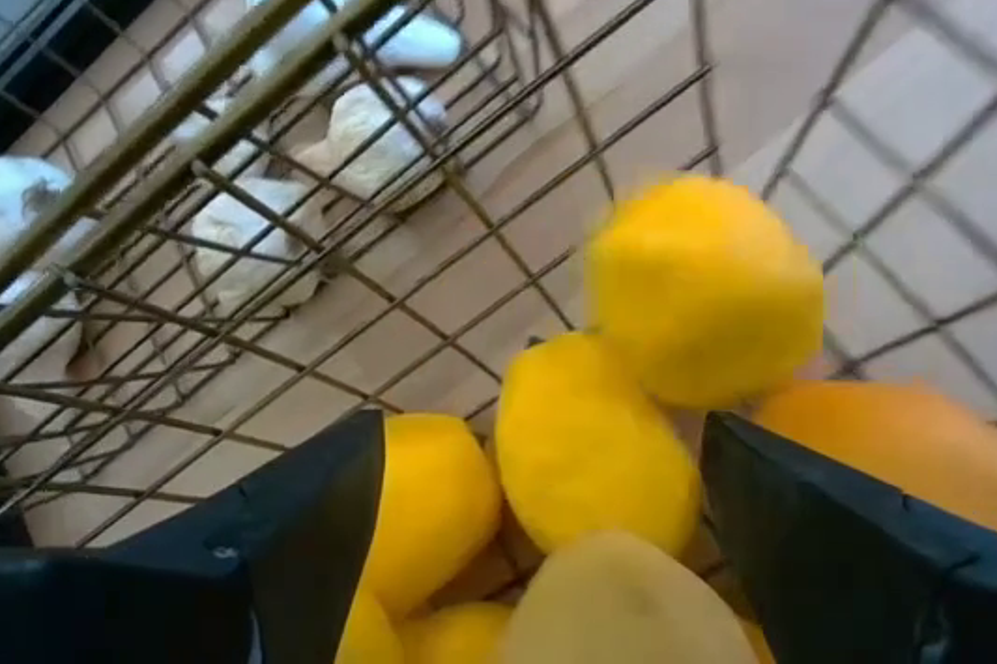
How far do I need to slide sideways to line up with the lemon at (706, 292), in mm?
right by 44 mm
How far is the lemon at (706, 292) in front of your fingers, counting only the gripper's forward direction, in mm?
38 mm
